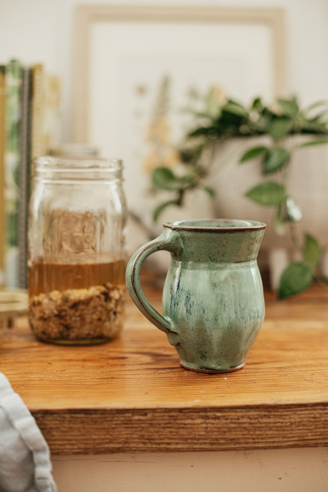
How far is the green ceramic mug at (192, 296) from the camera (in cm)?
40.6
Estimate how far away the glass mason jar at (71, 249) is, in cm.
52.0
